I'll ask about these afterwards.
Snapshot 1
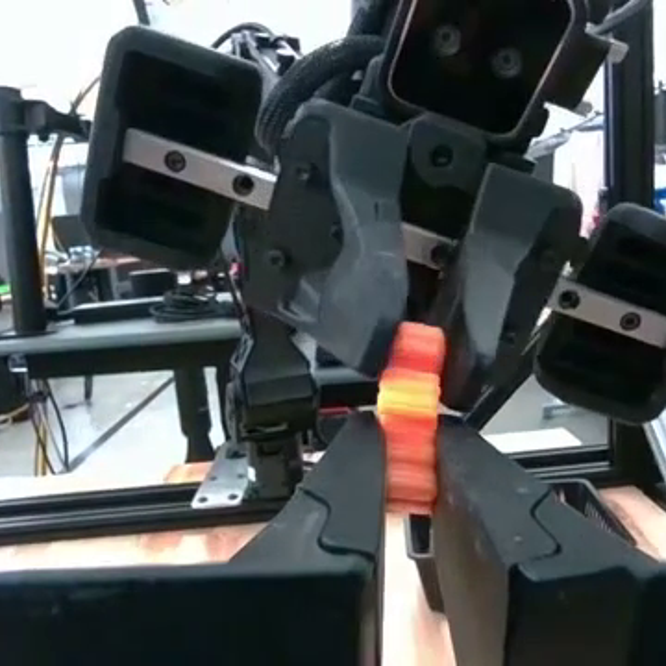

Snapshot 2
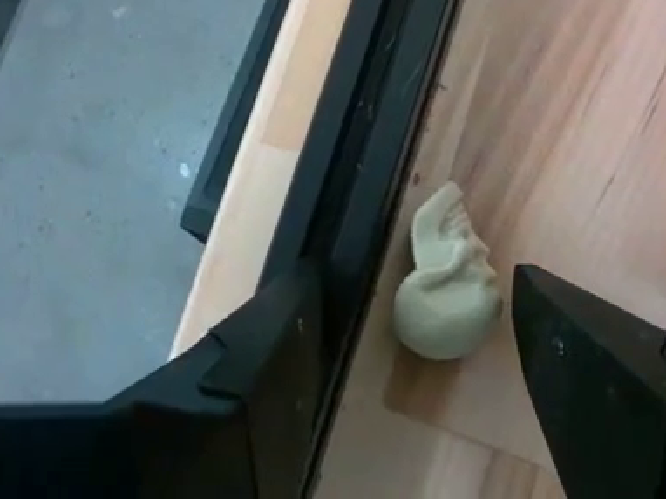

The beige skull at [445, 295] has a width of 0.6 inches.
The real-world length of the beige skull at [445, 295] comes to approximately 1.1 inches.
